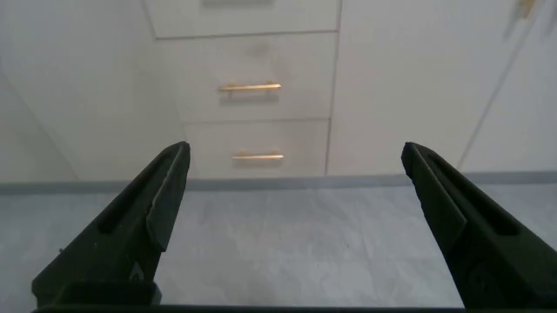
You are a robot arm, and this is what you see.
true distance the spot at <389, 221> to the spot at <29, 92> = 104.1 cm.
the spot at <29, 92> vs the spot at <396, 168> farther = The spot at <396, 168>.
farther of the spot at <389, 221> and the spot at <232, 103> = The spot at <389, 221>.
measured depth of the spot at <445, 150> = 85.3 cm.
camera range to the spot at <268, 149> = 82.0 cm.
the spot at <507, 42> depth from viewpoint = 62.9 cm.
